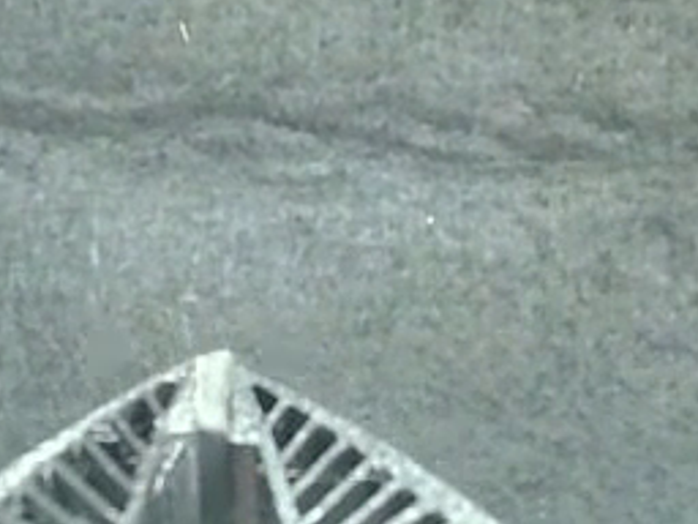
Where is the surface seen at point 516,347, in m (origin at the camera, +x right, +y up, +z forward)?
(0.021, -0.011, 0.153)

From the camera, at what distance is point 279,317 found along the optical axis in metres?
0.16

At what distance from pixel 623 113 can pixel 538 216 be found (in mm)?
20

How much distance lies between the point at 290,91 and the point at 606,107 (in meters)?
0.04

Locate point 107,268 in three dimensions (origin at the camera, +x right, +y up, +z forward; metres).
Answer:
(-0.031, -0.001, 0.160)

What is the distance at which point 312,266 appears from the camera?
15.8cm

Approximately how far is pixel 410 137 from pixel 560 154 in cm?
2.0

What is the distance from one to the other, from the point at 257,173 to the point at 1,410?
4.4cm

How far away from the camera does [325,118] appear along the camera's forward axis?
0.547ft

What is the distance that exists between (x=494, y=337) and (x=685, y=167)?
0.04 meters

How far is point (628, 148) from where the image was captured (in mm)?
163

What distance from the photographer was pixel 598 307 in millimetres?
155

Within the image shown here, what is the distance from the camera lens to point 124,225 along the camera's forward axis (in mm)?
162

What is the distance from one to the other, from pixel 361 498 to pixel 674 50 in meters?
0.09

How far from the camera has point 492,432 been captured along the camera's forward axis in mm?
149

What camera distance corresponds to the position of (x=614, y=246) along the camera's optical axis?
158mm

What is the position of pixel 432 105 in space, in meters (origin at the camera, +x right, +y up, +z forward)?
(0.011, 0.021, 0.167)

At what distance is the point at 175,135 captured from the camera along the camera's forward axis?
167mm
